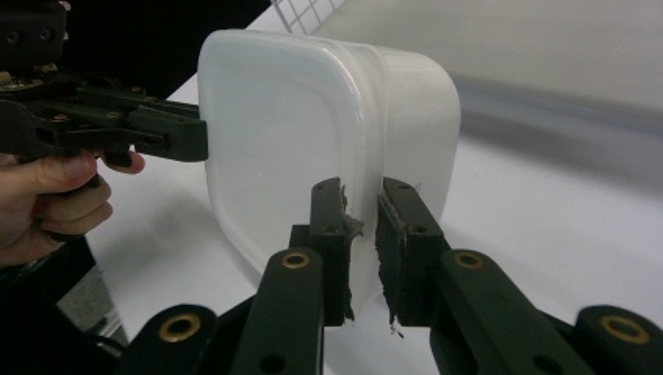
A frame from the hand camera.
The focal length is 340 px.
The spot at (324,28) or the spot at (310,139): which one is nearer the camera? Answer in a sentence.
The nearer one is the spot at (310,139).

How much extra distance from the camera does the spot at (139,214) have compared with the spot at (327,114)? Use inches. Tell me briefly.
Just about 8.7 inches.

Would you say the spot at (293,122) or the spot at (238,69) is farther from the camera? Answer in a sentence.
That's the spot at (238,69).

